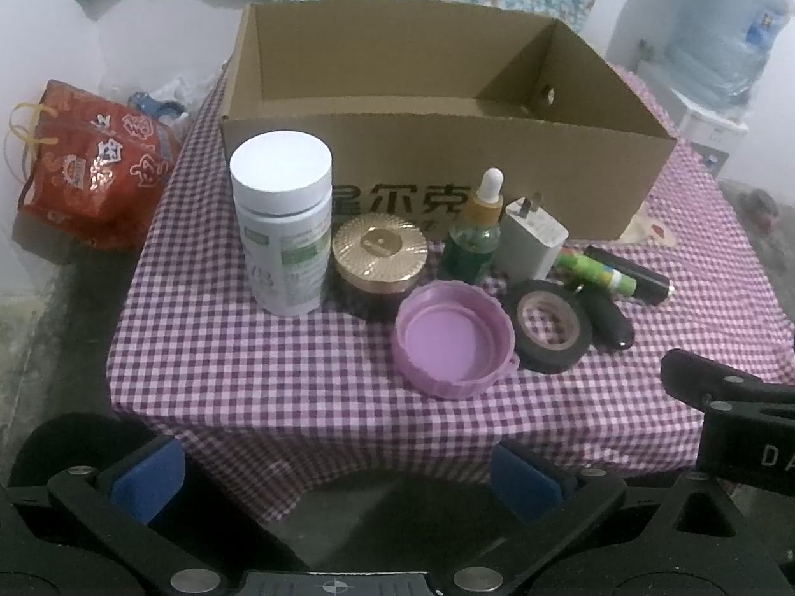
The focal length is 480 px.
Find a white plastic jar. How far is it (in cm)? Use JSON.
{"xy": [280, 174], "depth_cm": 21.3}
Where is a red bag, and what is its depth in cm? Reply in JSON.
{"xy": [104, 159], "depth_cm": 67.9}
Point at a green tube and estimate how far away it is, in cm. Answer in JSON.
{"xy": [581, 265], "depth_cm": 29.3}
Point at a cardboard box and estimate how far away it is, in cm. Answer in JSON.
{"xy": [418, 96], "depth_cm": 43.2}
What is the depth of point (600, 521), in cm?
7.2
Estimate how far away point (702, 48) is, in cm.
69.7
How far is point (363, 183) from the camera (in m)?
0.277
